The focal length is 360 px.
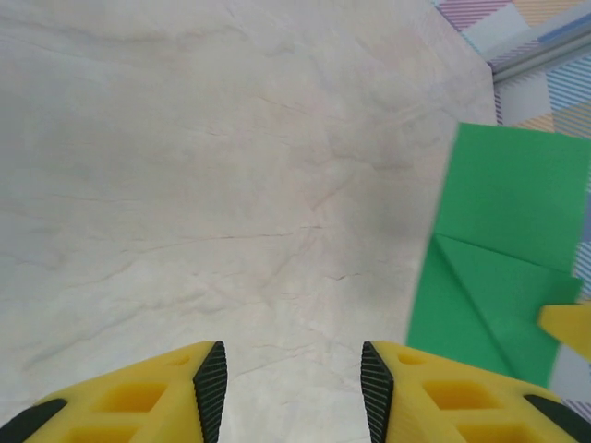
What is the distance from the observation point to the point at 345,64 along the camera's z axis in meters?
0.408

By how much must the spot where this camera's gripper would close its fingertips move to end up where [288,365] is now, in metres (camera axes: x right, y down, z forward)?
(-0.002, 0.080, 0.198)

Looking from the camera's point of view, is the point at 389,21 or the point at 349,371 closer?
the point at 349,371

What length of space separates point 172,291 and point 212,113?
138mm

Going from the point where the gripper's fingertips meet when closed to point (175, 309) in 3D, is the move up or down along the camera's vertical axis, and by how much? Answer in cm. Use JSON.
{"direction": "down", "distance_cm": 2.2}

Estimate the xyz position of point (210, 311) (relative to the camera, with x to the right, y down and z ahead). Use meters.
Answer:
(-0.056, 0.063, 0.255)

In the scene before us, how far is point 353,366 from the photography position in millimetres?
339

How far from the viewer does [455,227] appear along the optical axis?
27.5cm

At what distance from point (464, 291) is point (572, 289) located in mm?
66

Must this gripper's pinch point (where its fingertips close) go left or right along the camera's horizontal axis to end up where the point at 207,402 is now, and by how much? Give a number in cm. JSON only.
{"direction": "left", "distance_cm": 1.8}

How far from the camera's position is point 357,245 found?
1.220ft

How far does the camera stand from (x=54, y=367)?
0.191 meters

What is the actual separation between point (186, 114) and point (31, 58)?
9.5 centimetres

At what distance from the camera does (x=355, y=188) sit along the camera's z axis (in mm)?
383

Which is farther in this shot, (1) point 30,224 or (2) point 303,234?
(2) point 303,234

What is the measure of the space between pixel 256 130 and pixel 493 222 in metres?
0.200

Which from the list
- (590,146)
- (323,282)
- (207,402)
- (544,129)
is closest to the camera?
(207,402)

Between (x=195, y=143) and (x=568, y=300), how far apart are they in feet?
0.919

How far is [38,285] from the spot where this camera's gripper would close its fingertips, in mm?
169

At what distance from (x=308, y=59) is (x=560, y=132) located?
57.9 cm

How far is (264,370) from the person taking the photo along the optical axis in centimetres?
27.6

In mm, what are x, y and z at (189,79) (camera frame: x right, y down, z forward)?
(-76, -108, 273)

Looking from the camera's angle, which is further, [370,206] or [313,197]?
[370,206]

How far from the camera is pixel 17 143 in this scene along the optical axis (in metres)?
0.196

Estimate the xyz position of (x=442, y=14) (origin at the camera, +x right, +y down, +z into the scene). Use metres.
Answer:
(0.271, -0.371, 0.638)

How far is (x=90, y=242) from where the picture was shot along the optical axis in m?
0.212

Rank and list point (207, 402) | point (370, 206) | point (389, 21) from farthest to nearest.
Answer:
1. point (389, 21)
2. point (370, 206)
3. point (207, 402)
